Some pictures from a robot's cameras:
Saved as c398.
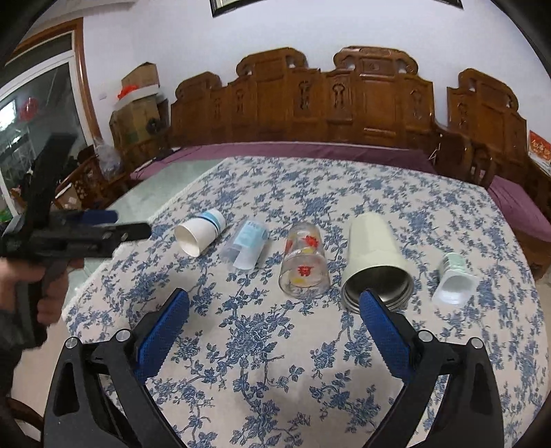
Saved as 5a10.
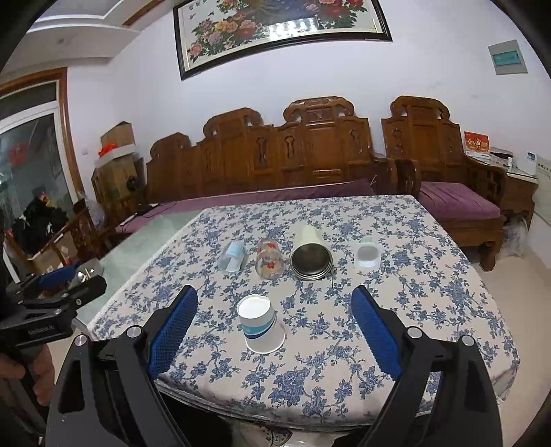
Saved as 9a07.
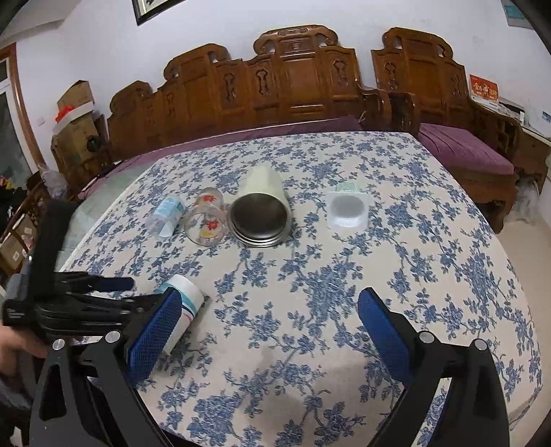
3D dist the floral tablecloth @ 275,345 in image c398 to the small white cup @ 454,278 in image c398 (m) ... 0.255
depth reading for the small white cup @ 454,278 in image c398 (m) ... 0.205
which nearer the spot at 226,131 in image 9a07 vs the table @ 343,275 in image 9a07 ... table @ 343,275 in image 9a07
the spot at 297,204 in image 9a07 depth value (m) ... 0.405
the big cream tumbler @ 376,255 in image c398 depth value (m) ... 0.213
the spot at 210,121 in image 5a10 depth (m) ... 1.582
